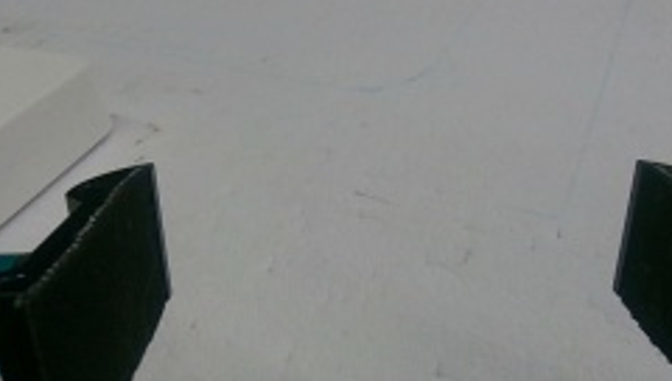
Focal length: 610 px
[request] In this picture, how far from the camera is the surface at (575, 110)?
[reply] It's about 0.239 m away.
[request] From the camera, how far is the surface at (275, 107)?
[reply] Maybe 0.254 m.
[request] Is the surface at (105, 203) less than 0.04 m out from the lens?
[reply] no
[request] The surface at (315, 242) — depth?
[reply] I'd say 0.187 m.
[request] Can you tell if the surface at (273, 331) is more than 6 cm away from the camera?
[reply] yes
